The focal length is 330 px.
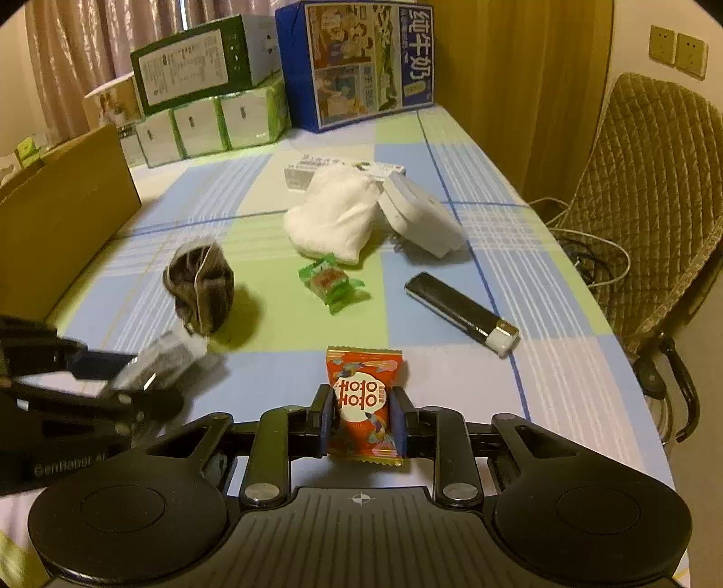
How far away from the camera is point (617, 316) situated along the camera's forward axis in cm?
58.8

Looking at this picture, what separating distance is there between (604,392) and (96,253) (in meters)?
0.505

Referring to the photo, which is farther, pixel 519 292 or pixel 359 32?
pixel 359 32

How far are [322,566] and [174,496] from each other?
0.031 meters

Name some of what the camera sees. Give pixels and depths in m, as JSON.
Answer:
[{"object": "red snack packet", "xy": [363, 398], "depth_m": 0.137}, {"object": "checked tablecloth", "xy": [451, 362], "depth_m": 0.196}]

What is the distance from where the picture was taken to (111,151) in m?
0.297

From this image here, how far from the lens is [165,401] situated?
15.8cm

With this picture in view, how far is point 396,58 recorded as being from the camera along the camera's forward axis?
0.474 meters

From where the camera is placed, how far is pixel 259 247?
288mm

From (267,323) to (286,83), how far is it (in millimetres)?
467

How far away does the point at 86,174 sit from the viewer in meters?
0.266

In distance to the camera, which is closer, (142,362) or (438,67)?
(142,362)

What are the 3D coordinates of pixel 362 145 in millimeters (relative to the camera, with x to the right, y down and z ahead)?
(2, -238, 441)

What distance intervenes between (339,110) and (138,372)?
1.626 feet

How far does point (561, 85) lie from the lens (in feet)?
1.882

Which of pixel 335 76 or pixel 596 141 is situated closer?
pixel 335 76

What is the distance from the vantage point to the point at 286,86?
470mm

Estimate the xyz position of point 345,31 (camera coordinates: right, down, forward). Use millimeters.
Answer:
(-24, -436, 392)
